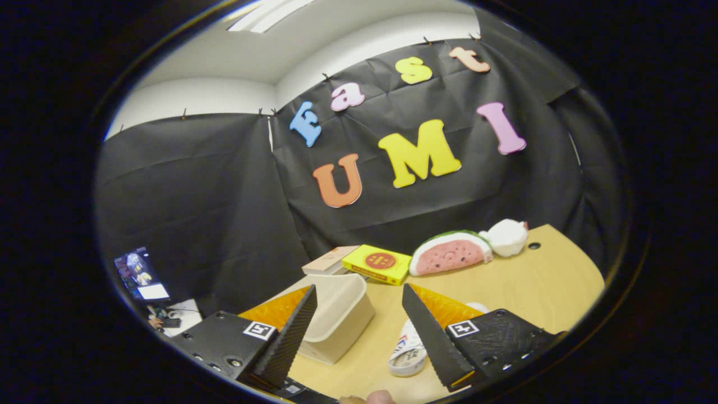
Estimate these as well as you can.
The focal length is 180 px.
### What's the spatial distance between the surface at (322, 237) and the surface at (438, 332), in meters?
Approx. 1.143 meters

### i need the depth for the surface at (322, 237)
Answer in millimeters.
Approx. 1154 millimeters

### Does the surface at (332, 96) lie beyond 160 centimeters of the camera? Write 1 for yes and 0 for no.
0

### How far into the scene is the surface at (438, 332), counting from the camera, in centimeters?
Approx. 6.7 centimeters

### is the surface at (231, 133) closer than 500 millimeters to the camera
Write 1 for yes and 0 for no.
0

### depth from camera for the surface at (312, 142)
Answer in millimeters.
Approx. 1141 millimeters

